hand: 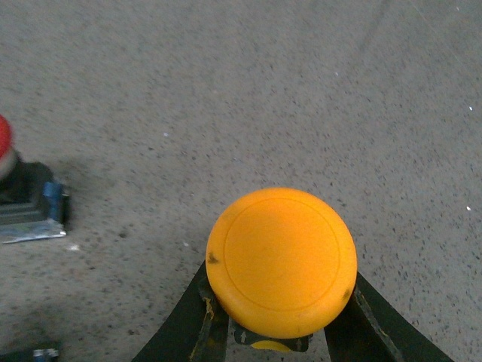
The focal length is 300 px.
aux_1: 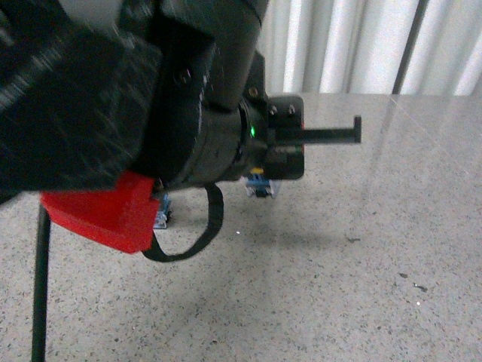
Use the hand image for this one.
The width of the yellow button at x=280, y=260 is four centimetres.
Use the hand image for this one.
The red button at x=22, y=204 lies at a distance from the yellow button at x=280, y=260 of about thirteen centimetres.
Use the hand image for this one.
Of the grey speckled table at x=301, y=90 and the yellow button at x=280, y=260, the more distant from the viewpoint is the grey speckled table.
